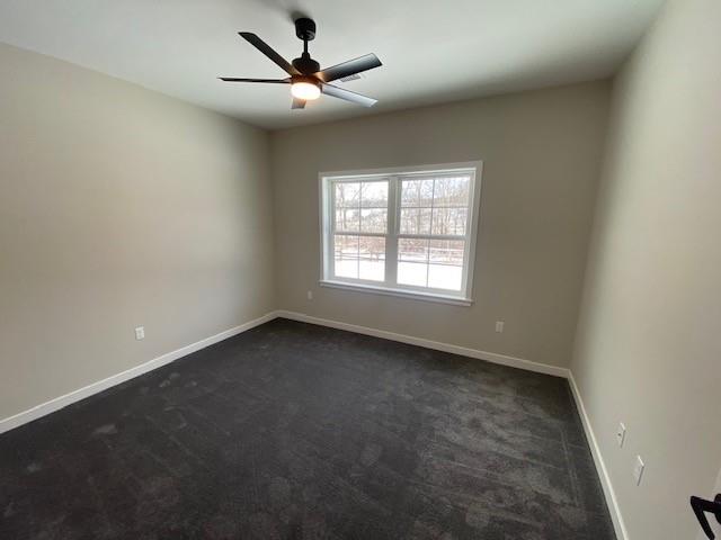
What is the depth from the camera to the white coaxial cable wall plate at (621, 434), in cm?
148.7
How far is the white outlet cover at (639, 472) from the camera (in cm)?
127.3
